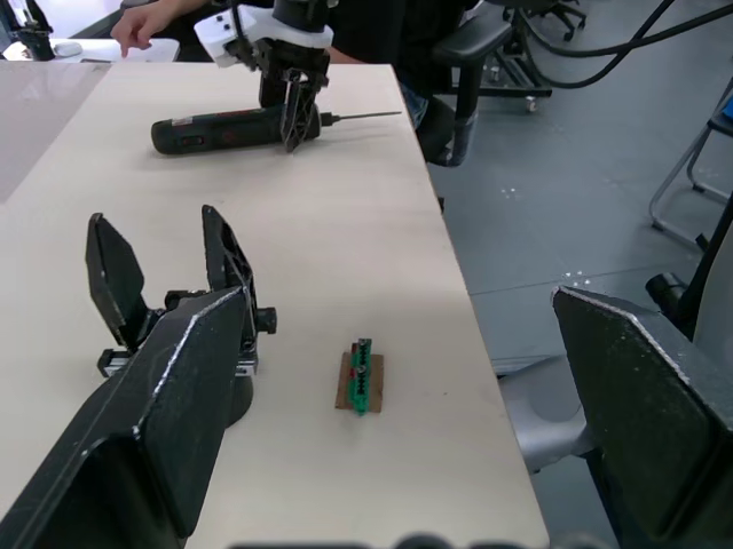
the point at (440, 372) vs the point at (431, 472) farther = the point at (440, 372)
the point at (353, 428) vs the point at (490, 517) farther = the point at (353, 428)
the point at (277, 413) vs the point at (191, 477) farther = the point at (277, 413)
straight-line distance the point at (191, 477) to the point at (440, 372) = 22.2 cm
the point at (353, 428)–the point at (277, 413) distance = 4.4 cm
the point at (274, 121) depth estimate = 44.6 cm
